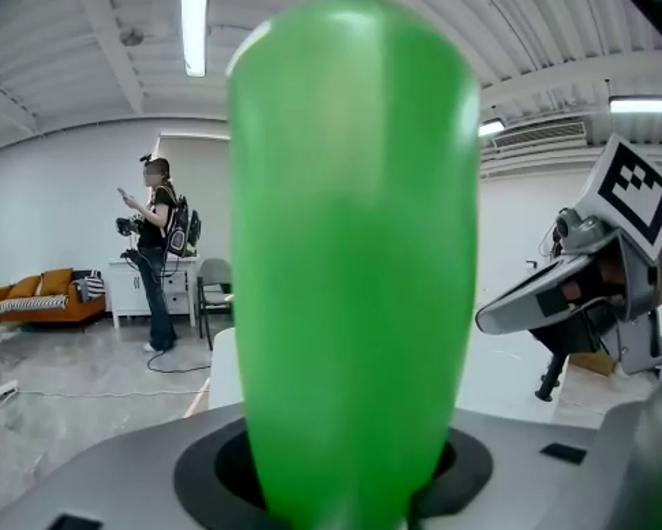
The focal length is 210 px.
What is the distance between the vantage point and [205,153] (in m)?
2.442

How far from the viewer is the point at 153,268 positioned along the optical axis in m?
1.240

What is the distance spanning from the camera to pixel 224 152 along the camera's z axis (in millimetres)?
2561

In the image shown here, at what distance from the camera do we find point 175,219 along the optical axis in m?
1.359

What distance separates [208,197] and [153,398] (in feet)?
8.082

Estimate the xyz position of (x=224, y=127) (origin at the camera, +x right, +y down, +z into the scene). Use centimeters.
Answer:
(-145.3, -196.1, 249.0)

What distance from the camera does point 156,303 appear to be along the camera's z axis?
51.07 inches

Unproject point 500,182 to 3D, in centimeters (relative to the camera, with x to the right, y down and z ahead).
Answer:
(275.7, -144.9, 280.6)

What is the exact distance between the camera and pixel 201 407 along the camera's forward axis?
80.5cm

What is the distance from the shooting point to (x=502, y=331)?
0.149 m

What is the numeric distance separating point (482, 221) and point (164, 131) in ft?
16.261

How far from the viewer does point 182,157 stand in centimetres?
230.5

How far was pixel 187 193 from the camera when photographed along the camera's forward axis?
7.781 ft

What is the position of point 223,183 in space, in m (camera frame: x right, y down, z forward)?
(-1.449, -1.141, 2.589)
